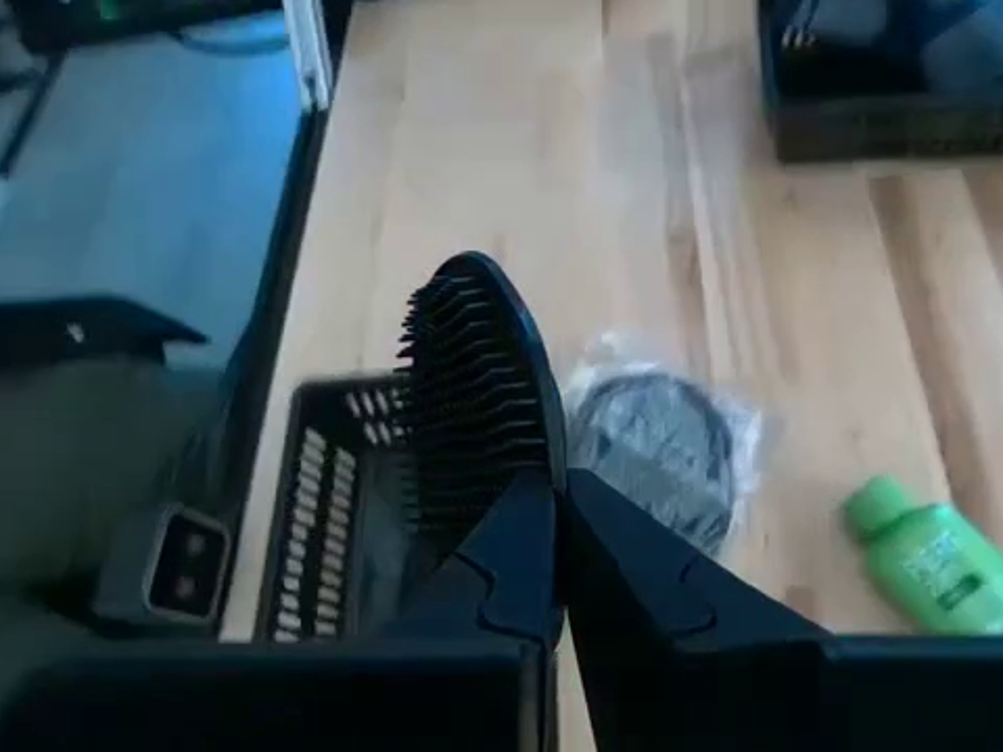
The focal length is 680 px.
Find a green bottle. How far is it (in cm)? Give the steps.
Pixel: (941, 573)
Edge pixels: (912, 617), (987, 539)
Size in pixels = √((987 − 912)² + (617 − 539)²) = 108 px
Physical size ≈ 3.9 cm
Depth = focal length × physical size / size in pixels = 680 × 3.9 / 108 = 24.6 cm
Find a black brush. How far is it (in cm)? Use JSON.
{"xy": [481, 410], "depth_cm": 12.1}
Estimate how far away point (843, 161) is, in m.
0.351
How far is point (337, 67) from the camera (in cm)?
47.2
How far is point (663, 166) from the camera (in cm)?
37.4
